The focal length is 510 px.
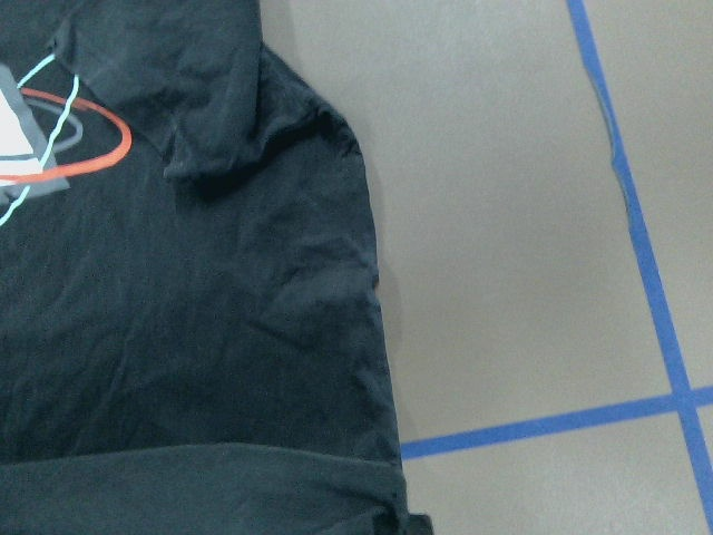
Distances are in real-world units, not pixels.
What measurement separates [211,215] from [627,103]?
10.71 inches

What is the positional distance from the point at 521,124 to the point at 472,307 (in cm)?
11.8

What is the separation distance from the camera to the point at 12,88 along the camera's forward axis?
38.5cm

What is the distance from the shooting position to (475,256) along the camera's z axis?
0.317 m

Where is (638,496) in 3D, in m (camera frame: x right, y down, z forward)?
(0.157, 0.129, 0.287)

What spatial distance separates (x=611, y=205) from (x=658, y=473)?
15.4 centimetres

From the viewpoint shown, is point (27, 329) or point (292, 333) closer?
point (292, 333)

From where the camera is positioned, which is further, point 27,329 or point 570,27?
point 27,329

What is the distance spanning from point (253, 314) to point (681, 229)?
0.263m

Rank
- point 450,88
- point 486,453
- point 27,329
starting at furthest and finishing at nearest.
point 27,329
point 450,88
point 486,453

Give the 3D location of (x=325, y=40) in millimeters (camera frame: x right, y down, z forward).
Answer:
(-22, -153, 349)

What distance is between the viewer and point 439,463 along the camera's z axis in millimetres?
307

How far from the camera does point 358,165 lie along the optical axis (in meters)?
0.333

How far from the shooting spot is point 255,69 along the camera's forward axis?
34.7cm

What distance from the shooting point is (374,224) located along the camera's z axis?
330 mm

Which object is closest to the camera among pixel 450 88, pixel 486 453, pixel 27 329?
pixel 486 453

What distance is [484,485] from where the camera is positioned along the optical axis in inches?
11.89

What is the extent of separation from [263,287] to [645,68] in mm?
271

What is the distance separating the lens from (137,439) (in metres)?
0.337

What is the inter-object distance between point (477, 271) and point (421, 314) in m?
0.043

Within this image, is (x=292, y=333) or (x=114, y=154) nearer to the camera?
(x=292, y=333)

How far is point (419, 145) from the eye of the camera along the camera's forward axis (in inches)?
13.02

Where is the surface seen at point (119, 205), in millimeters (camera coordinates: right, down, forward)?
(-166, -42, 359)
